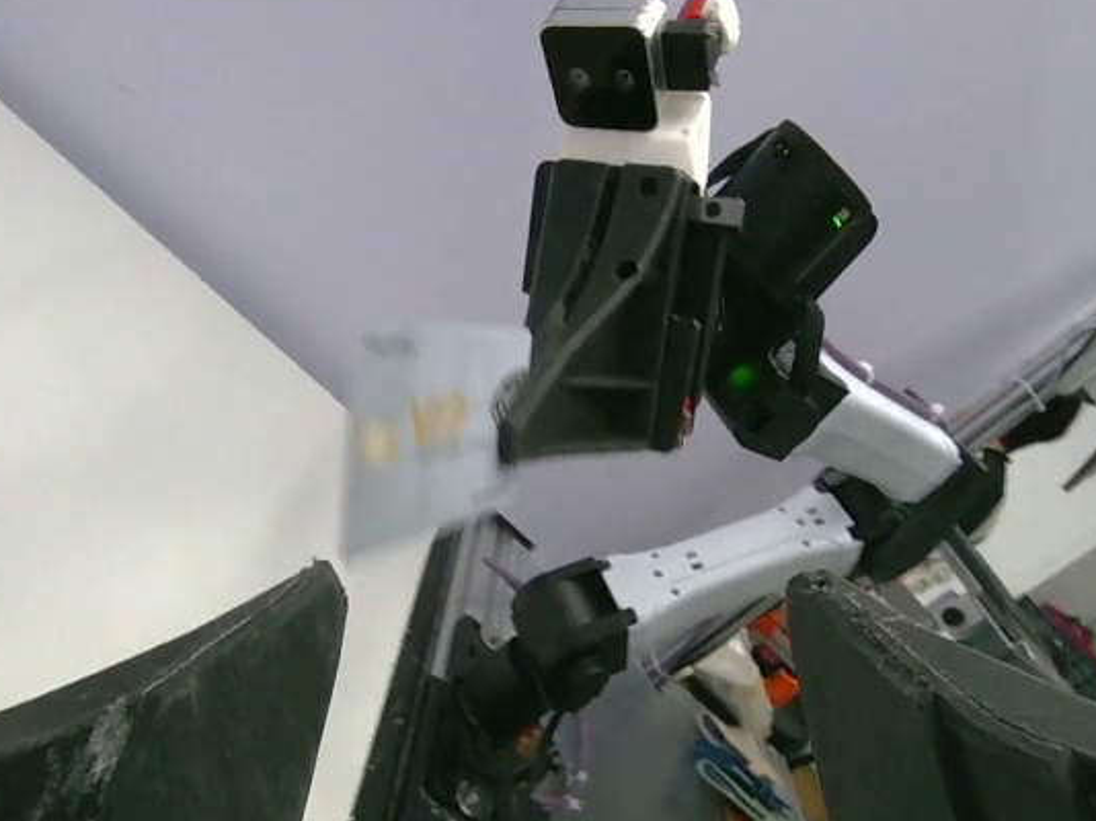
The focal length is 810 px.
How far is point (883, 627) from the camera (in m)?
0.107
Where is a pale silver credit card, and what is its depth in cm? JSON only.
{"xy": [434, 384], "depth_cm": 23.5}
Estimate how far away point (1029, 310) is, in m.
0.812
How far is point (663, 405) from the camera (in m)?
0.304
